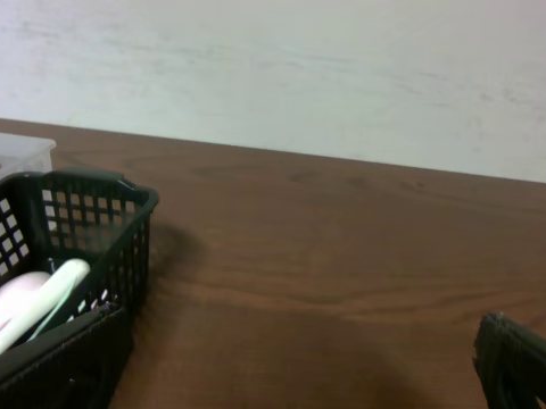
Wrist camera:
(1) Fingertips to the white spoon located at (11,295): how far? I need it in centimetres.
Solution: 29.3cm
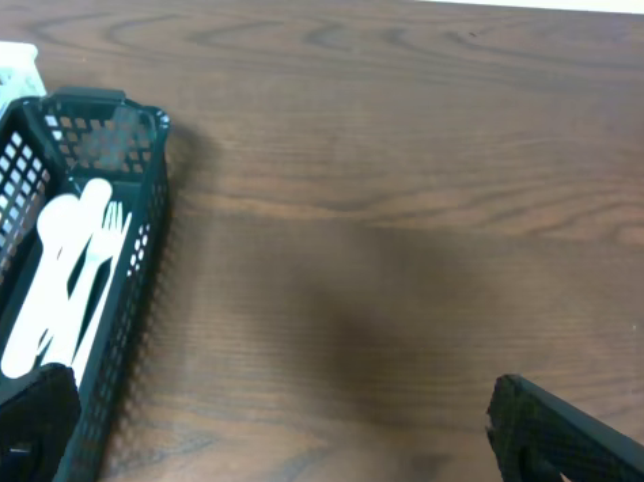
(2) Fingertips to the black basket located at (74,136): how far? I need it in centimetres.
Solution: 33.6cm
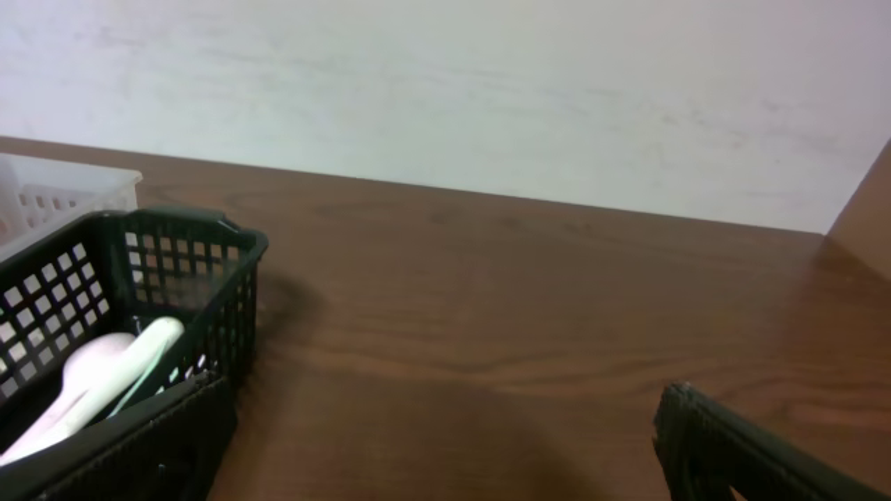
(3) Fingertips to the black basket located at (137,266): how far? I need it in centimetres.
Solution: 30.8cm
